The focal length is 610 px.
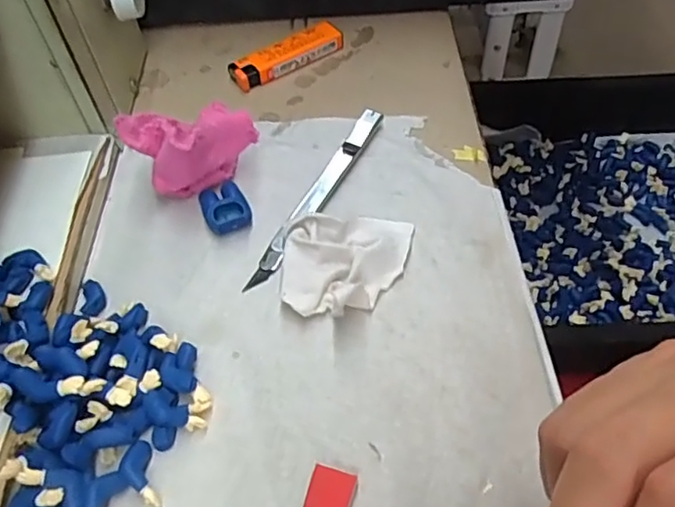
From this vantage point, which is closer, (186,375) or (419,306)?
(186,375)

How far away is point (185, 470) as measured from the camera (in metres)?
0.25

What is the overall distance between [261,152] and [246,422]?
169 millimetres

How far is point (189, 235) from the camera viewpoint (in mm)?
330

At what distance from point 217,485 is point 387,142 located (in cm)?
21.3

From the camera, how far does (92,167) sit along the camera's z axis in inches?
13.35

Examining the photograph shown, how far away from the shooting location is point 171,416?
256 mm

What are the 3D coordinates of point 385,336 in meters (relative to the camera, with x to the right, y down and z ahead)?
(0.023, 0.039, 0.287)

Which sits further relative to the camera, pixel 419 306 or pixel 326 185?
pixel 326 185

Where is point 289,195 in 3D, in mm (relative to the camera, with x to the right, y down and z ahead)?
(-27, -33, 342)

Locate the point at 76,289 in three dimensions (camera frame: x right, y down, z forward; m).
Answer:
(-0.132, 0.018, 0.308)

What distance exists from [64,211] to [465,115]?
23.8cm

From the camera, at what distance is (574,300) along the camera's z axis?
54.2 centimetres

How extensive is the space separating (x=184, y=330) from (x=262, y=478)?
0.271 feet

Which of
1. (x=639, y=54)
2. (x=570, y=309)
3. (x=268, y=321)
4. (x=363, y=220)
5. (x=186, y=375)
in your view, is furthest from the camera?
(x=639, y=54)

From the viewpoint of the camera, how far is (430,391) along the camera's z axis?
26.7 cm

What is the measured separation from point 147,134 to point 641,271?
0.45 m

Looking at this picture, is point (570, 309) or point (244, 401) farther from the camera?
point (570, 309)

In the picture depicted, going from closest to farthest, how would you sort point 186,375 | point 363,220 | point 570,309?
point 186,375, point 363,220, point 570,309

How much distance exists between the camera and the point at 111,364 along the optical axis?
0.27 meters

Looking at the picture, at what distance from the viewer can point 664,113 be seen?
2.140ft

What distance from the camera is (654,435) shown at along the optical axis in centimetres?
14.1

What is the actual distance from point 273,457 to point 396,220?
0.14 m
